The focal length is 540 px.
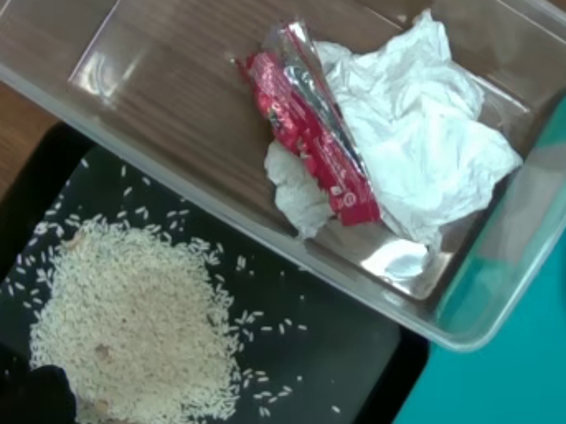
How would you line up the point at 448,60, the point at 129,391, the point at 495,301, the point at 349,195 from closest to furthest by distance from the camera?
the point at 495,301
the point at 349,195
the point at 448,60
the point at 129,391

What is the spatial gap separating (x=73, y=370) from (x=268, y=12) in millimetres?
276

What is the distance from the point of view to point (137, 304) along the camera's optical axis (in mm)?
365

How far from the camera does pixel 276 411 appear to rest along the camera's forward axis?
359 mm

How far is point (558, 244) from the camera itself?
36.0cm

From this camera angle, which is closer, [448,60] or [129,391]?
[448,60]

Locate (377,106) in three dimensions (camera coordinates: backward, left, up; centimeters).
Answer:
(-33.3, -6.0, 6.6)

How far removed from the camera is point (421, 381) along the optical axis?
1.171 ft

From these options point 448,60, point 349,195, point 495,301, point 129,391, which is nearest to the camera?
point 495,301

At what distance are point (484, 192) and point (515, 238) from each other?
0.187 ft

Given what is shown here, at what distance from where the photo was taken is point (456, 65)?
0.339m

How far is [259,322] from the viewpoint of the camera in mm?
363

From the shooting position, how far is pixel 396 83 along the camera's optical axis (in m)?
0.336

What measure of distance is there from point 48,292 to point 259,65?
204 mm

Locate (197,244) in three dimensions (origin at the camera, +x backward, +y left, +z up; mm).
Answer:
(-367, 56, -22)

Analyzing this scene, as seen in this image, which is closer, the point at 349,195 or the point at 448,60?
the point at 349,195

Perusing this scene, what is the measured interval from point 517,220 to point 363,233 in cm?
10.0

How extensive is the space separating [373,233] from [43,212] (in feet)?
0.723

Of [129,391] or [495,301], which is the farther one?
[129,391]

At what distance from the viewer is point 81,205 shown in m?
0.371

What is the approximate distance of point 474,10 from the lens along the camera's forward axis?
0.312m

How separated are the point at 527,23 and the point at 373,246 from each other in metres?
0.166

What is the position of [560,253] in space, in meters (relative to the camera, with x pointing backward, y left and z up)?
(-0.360, -0.195, -0.029)
